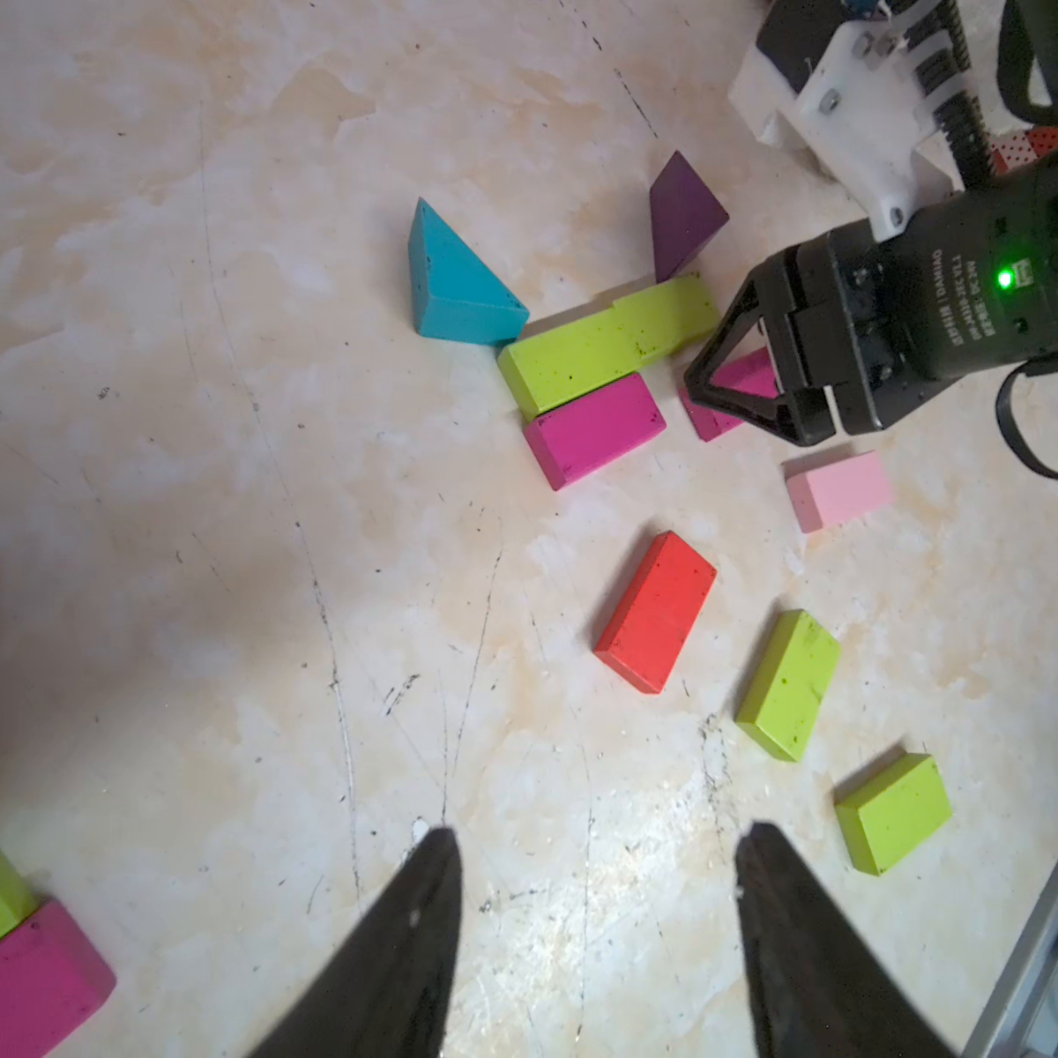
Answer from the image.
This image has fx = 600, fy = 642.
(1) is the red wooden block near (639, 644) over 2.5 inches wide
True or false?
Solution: False.
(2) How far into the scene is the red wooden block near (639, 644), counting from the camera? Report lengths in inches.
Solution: About 9.6 inches.
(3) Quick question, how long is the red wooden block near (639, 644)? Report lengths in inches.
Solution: About 2.4 inches.
